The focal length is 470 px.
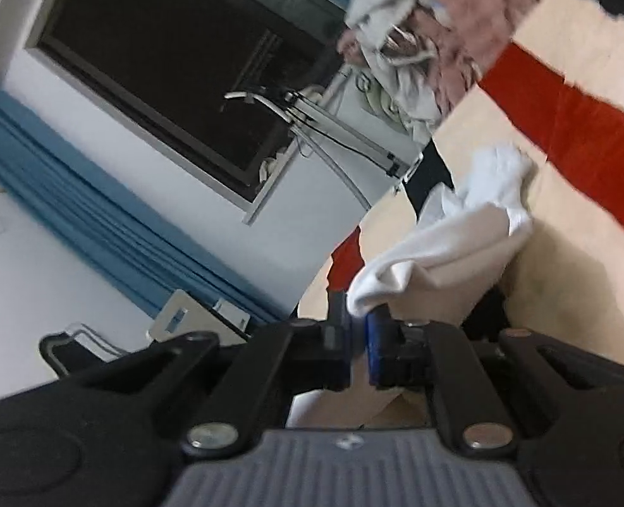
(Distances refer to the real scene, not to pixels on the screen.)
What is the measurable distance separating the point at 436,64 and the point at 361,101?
1.381ft

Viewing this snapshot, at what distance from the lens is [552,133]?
16.87 inches

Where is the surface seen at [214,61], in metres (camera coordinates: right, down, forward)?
(-0.439, -0.821, 1.887)

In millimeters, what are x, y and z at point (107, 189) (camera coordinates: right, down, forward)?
(-960, -273, 2033)

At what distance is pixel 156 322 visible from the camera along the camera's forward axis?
57.83 inches

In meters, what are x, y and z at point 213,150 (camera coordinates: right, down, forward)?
(-0.450, -0.457, 2.054)

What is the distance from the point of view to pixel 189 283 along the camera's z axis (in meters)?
2.12

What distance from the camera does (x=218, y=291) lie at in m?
2.11

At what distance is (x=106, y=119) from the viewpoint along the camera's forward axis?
6.457 feet

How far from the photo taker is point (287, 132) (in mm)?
1948

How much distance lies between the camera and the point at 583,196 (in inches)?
12.95

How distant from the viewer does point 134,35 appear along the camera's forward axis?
1.86 meters

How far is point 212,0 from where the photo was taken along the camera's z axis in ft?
5.81

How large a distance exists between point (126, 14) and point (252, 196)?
40.77 inches

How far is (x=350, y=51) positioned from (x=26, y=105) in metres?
1.69

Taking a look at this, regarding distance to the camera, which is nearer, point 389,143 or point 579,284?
point 579,284

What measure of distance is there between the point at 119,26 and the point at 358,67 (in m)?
1.20

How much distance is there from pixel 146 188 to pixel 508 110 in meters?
1.85

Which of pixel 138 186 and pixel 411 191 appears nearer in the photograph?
pixel 411 191

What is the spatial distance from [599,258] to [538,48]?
40.6 cm

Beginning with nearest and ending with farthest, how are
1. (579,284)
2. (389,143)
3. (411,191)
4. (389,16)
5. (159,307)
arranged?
(579,284) < (411,191) < (389,16) < (389,143) < (159,307)

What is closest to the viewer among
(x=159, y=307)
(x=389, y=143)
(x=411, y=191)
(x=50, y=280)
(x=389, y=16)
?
(x=411, y=191)
